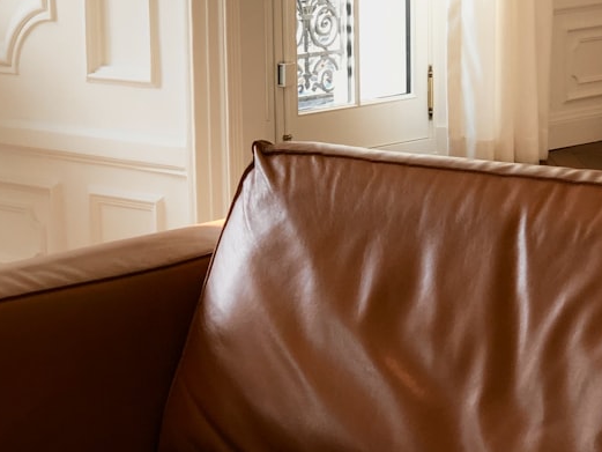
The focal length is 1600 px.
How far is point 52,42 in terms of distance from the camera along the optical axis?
12.2 feet

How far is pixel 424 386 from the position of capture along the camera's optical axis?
5.98ft

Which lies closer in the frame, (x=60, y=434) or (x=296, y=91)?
(x=60, y=434)

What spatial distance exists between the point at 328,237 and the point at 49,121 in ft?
6.38

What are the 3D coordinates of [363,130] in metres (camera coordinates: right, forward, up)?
(0.20, 5.21, 0.31)

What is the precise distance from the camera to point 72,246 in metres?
3.83

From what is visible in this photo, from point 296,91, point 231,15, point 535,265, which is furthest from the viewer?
point 296,91

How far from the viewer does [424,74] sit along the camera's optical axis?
5444 mm

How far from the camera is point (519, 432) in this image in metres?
1.73

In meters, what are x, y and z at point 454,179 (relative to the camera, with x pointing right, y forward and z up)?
(0.18, 1.91, 0.06)

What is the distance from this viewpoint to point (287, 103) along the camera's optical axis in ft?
15.6

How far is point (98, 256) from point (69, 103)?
170 centimetres

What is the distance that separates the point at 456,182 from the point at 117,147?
185cm

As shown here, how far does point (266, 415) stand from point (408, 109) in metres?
3.56

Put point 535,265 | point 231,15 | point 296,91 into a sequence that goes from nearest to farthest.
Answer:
point 535,265, point 231,15, point 296,91

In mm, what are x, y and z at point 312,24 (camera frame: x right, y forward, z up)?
(36, 4983, 628)

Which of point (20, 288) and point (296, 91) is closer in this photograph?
point (20, 288)

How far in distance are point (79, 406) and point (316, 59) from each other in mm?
3153

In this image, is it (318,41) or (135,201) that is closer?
(135,201)

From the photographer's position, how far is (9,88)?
3.85 m

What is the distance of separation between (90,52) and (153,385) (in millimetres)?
1744

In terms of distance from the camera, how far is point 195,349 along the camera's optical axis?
202 centimetres

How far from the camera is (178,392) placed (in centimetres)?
202
